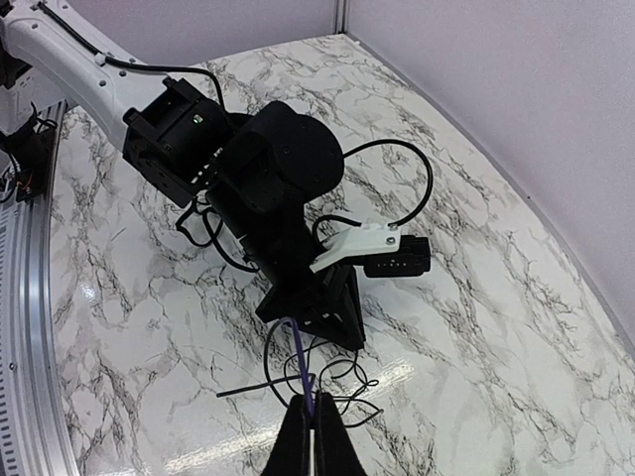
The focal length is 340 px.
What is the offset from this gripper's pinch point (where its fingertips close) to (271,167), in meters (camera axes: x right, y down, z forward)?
(-0.025, -0.094, 0.117)

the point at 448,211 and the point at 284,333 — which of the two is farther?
the point at 448,211

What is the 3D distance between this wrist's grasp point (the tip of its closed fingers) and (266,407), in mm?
254

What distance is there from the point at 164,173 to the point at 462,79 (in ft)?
1.777

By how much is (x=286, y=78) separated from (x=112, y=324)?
0.538m

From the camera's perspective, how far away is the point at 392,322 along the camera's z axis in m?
0.366

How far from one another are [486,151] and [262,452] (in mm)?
565

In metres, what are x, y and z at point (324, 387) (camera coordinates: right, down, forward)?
(0.016, 0.155, 0.325)

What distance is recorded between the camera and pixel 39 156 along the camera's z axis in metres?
0.487

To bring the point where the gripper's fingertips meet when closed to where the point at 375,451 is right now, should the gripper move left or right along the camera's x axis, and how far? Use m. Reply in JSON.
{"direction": "right", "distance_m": 0.065}

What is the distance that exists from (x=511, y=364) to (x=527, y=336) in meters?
0.045

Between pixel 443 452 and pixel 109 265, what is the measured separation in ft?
1.486

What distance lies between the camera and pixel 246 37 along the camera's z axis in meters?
0.743

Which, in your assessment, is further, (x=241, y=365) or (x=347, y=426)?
(x=241, y=365)

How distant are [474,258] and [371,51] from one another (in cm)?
57.2

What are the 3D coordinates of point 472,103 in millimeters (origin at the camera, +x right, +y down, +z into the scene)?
(295, -237, 538)

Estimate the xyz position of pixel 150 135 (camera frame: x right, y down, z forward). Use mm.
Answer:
(-115, -72, 223)

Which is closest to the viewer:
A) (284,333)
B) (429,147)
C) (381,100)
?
(284,333)

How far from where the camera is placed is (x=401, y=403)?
0.315 m

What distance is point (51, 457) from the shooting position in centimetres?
25.5

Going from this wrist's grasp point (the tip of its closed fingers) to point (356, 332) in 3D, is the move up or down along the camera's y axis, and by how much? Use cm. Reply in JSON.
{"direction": "down", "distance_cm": 3.9}

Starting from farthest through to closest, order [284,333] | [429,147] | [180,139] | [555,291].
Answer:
[429,147]
[555,291]
[284,333]
[180,139]

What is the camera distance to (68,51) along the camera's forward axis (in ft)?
0.646

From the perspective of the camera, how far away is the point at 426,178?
0.488 metres

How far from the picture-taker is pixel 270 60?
0.678m

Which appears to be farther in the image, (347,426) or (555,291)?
(555,291)

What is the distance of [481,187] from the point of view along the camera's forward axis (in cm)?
48.3
